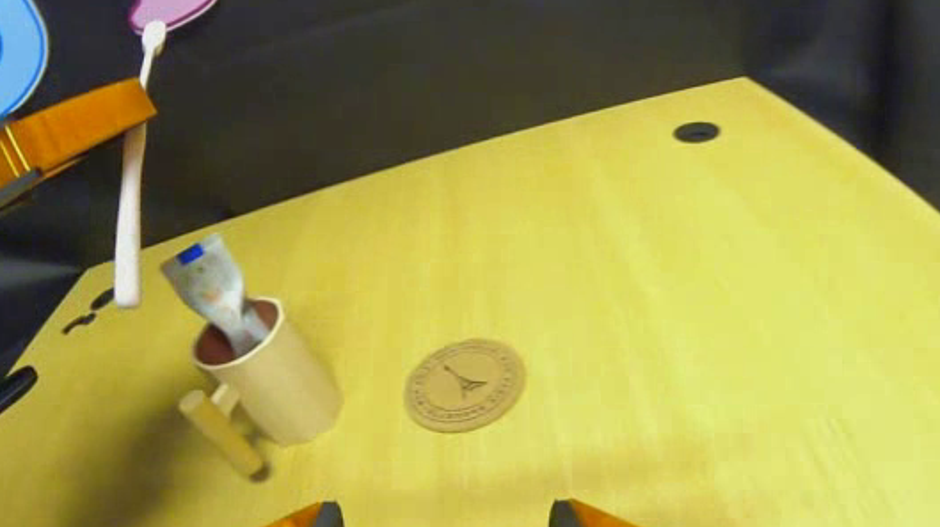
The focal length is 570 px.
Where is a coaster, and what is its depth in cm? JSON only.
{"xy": [466, 384], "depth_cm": 39.0}
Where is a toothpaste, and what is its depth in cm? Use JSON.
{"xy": [205, 272], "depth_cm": 35.2}
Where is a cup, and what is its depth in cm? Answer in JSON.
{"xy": [276, 378], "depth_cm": 35.3}
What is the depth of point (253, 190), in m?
0.79
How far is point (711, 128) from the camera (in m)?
0.58
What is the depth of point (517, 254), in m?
0.51
